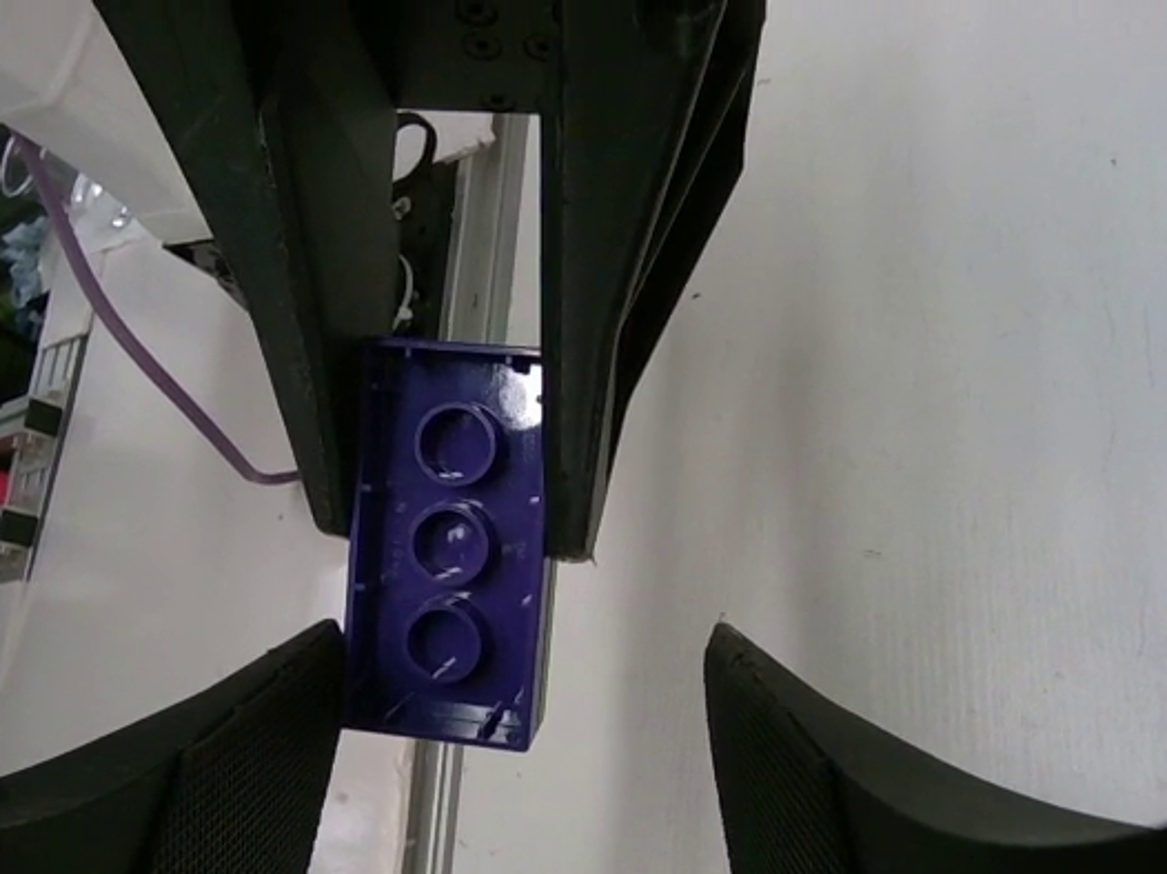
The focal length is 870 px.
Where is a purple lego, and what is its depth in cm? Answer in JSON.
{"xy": [451, 571], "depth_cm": 14.1}
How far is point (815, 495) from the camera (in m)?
0.364
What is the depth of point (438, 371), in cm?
13.9
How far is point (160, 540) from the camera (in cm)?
65.9
